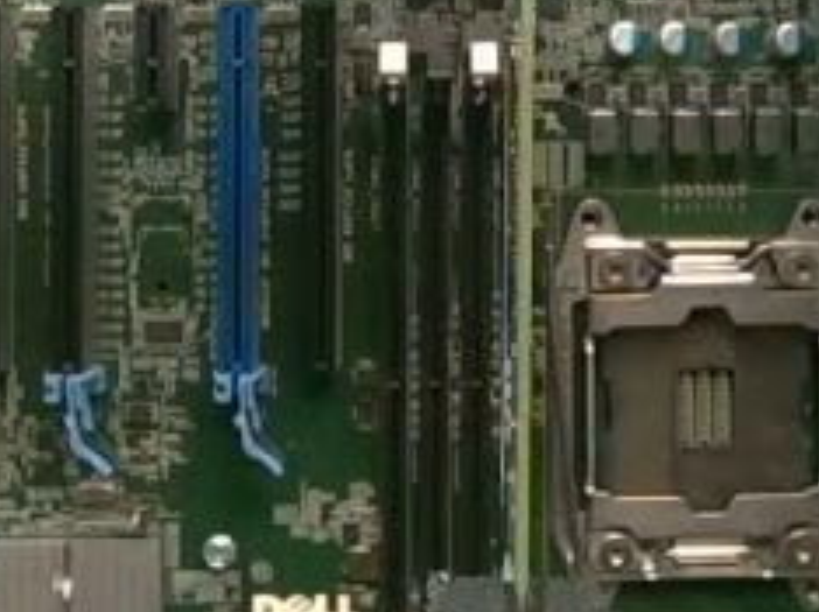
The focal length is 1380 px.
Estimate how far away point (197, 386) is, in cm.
34.6
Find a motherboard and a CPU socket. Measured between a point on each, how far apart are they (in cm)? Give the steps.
Motherboard: pixel (309, 229), depth ≈ 34.6 cm
CPU socket: pixel (691, 351), depth ≈ 34.6 cm
Difference in the image plane ≈ 10.0 cm
Depth difference = 34.6 − 34.6 = 0.0 cm
Total distance = √(difference in the image plane² + depth difference²) = √(10.0² + 0.0²) = 10.0 cm
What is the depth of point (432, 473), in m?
0.343
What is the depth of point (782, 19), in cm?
35.2
